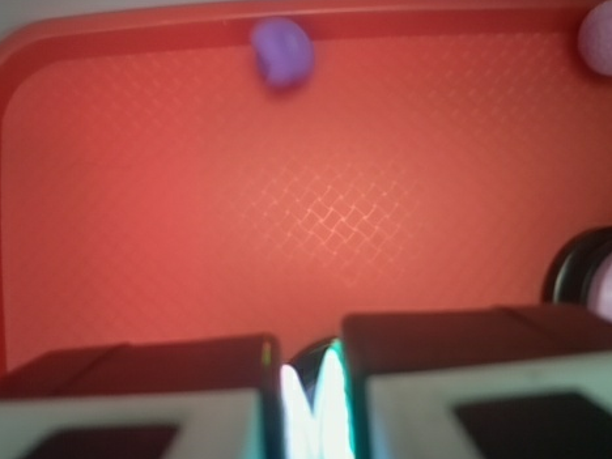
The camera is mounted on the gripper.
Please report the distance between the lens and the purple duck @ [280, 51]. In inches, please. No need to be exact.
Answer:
about 9 inches
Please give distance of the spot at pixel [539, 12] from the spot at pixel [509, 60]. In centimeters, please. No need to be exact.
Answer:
about 3 centimeters
